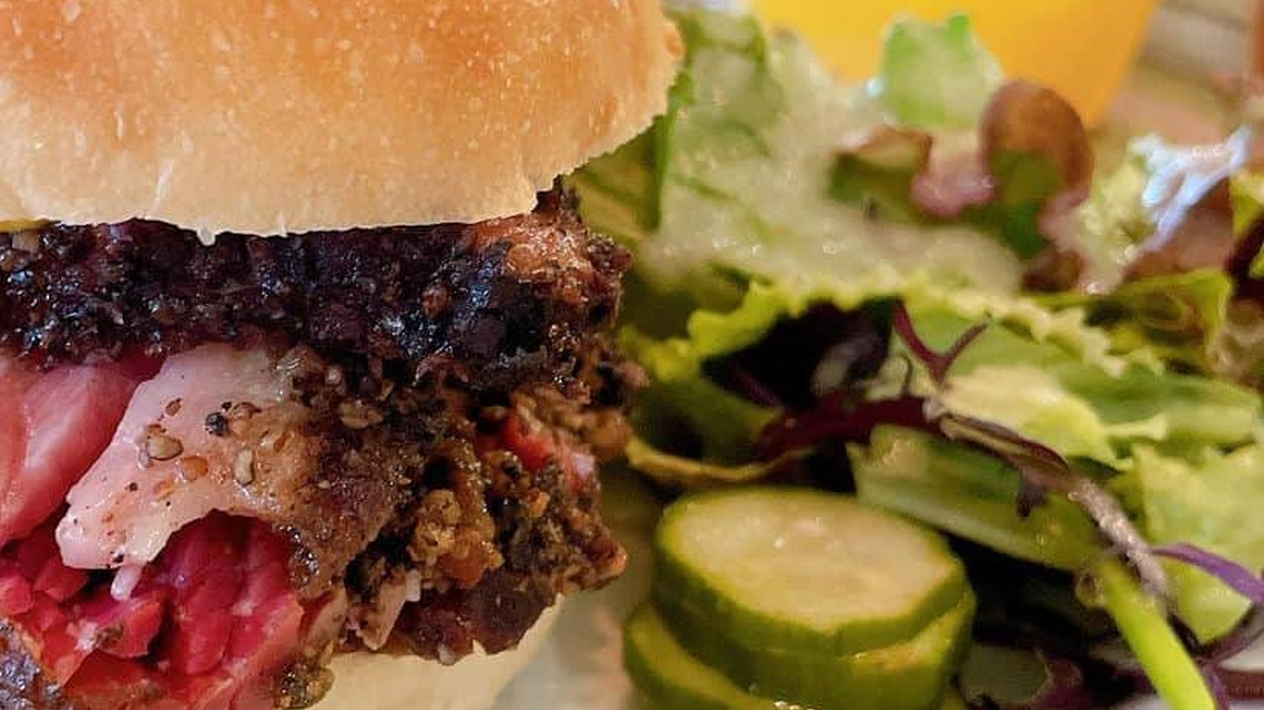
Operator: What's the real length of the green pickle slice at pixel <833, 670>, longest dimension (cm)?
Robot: approximately 2.9 cm
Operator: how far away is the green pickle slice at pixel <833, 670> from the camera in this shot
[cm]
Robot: approximately 23.7 cm
